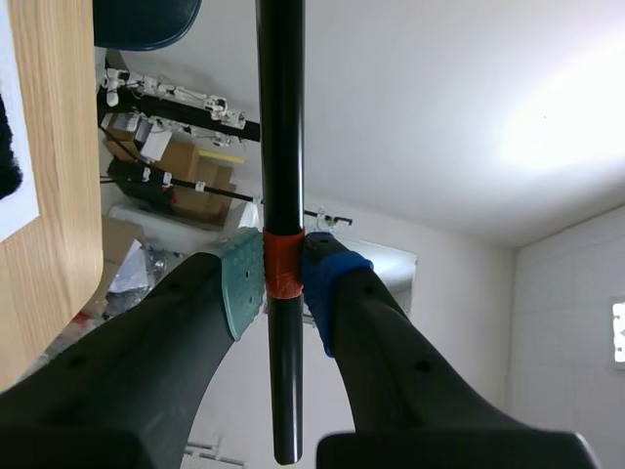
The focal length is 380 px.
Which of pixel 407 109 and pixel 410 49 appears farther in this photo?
pixel 407 109

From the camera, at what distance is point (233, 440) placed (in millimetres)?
2399

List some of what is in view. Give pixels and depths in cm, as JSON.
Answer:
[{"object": "long black rod", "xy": [280, 118], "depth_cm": 10.6}]

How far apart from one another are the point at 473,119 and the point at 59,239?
5.122ft

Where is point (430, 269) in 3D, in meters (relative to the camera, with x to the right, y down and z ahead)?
(0.819, 0.271, 2.805)

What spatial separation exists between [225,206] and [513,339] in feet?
7.169

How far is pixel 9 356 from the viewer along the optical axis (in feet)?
1.240

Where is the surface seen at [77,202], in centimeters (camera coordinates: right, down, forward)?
(-27.7, -3.4, 43.5)

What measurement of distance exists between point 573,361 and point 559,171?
1.077 meters

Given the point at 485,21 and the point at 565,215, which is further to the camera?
the point at 565,215

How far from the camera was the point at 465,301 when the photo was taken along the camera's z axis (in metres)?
2.782

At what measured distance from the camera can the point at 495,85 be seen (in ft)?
4.522

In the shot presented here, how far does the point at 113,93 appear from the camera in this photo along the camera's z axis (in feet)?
5.406

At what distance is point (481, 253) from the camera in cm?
287.5

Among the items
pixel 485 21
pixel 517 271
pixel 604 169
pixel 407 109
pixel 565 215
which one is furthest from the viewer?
pixel 517 271

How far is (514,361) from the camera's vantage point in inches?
102.02

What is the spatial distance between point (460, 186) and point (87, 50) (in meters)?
2.027

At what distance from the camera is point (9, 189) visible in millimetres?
210
